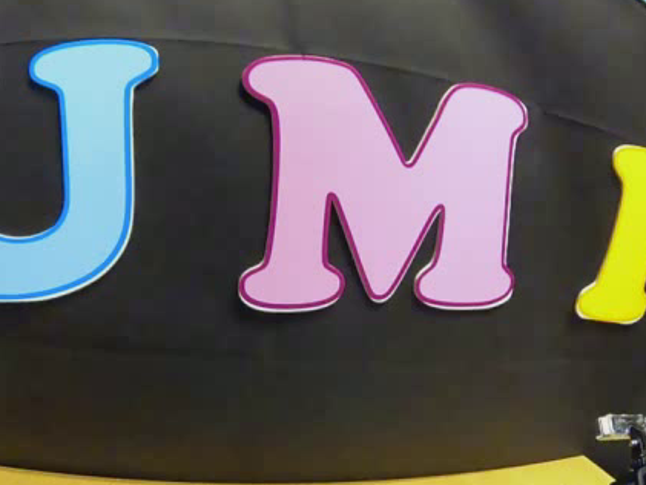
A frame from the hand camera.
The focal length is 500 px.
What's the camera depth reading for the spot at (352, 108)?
Roughly 526 millimeters.
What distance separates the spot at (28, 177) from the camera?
Around 444 millimeters.
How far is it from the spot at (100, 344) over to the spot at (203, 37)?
405 millimeters
